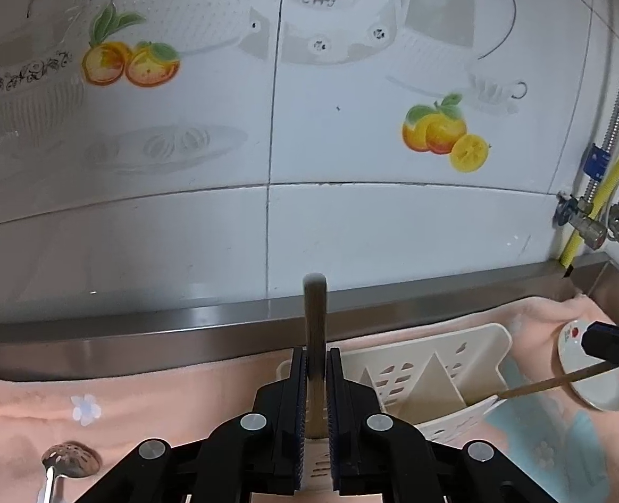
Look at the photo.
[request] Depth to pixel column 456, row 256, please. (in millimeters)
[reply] 332 mm.
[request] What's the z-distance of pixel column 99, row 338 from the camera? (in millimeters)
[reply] 234 mm.
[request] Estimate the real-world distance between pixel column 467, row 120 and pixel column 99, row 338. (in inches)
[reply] 14.4 in.
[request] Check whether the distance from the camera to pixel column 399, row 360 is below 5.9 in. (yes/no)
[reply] No.
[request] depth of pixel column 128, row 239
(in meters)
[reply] 0.223 m.
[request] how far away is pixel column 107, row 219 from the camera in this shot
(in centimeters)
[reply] 20.9 cm.
